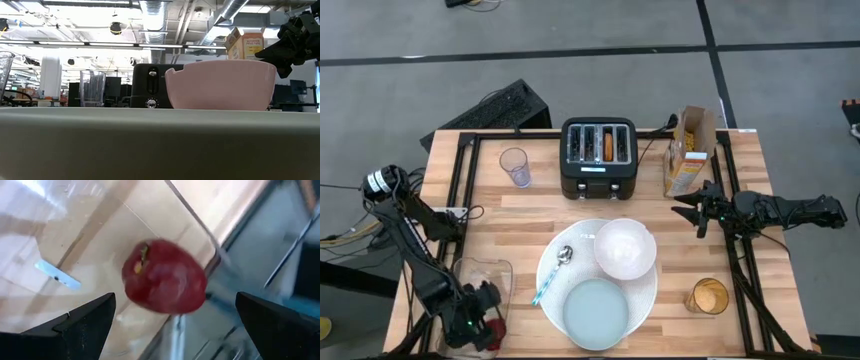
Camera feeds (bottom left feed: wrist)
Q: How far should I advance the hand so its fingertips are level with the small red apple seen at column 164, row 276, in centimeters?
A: 1.2
